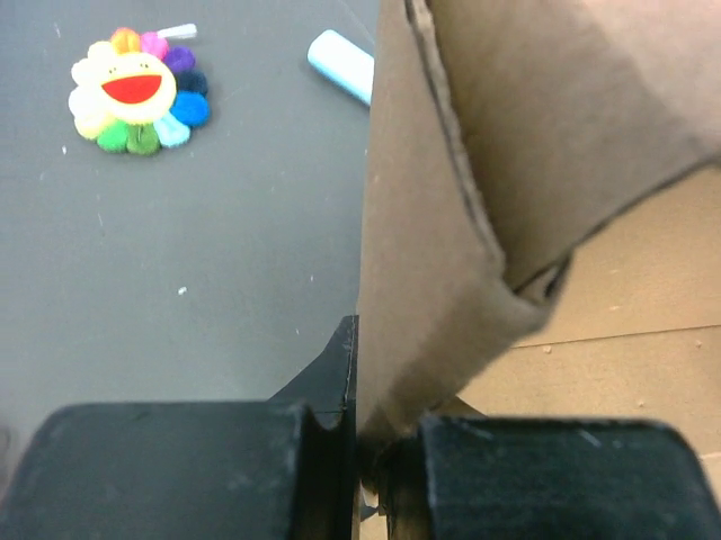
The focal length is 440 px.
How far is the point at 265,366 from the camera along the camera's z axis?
0.21 metres

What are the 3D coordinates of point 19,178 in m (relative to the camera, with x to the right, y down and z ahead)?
(-0.180, -0.048, 0.227)

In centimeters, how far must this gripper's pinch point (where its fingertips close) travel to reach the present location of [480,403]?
8.0

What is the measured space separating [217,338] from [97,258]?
0.243 ft

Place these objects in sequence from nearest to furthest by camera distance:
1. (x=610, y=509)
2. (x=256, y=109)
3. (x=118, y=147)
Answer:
(x=610, y=509) < (x=118, y=147) < (x=256, y=109)

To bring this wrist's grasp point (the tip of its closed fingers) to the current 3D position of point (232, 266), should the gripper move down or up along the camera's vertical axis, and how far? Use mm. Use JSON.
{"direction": "up", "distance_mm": 22}

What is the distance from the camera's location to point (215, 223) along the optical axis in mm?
227

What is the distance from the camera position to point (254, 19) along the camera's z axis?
27.4 centimetres

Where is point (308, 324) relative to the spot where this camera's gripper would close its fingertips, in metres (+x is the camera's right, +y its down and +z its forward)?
(-0.029, 0.007, 0.065)

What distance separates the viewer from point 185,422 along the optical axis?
0.03 metres

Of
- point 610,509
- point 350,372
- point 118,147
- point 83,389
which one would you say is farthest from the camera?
point 118,147

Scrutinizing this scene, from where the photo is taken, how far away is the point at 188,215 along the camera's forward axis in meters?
0.23

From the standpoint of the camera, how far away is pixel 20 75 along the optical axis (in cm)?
24.7

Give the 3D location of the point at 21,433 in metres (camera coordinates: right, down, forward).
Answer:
(-0.149, 0.071, 0.189)

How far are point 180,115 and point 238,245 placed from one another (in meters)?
0.08

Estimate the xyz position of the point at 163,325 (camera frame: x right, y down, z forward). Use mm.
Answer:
(-96, 26, 208)

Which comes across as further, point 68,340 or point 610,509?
point 68,340

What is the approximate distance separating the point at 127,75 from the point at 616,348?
0.28 m

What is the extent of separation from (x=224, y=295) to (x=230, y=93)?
0.12 m

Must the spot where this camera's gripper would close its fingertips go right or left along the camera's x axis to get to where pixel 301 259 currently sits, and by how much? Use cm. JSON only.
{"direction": "left", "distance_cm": 3.4}

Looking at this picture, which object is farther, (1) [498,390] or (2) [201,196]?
(2) [201,196]

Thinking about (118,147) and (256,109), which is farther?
(256,109)

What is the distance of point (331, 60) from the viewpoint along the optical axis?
248mm

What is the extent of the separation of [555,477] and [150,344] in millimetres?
210

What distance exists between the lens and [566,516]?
0.095 ft

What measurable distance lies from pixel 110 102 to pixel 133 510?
25.0cm

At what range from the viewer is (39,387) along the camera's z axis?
0.20 meters
